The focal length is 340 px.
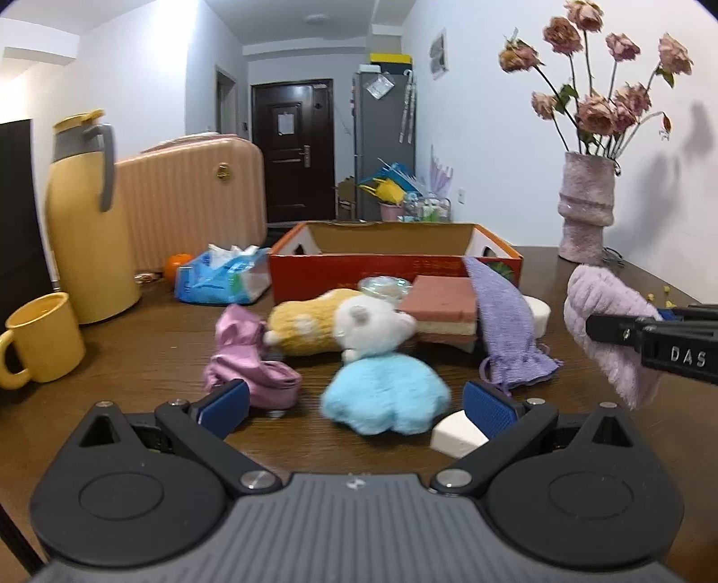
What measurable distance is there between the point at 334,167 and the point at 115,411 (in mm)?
4775

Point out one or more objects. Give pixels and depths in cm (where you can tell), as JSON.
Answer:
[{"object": "orange", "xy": [175, 265]}, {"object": "yellow thermos", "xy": [85, 220], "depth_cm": 33.9}, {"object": "yellow mug", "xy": [38, 345]}, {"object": "light blue plush", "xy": [386, 395], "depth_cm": 22.6}, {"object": "blue tissue pack", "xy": [220, 276], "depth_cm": 43.6}, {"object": "purple knit pouch", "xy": [507, 323], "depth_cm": 28.1}]

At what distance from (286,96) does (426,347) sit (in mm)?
4757

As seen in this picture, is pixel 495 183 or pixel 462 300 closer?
pixel 462 300

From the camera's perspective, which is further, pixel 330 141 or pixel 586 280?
pixel 330 141

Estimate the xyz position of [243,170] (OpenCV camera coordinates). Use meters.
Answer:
(-0.190, -0.215, 0.509)

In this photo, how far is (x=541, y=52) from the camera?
0.83 meters

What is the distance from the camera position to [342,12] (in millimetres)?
2691

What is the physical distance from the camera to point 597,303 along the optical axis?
178 mm

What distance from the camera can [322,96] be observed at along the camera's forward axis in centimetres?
401.2

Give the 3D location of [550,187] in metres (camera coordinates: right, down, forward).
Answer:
(0.686, -0.400, 1.005)

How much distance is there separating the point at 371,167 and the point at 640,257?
8.634ft

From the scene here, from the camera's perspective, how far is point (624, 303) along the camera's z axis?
16.0cm

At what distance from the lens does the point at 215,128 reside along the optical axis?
2968mm

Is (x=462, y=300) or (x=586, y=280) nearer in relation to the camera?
(x=586, y=280)

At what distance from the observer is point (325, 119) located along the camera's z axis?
415.6cm

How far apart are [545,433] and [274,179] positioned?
192.50 inches

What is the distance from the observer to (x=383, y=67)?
2.62 metres
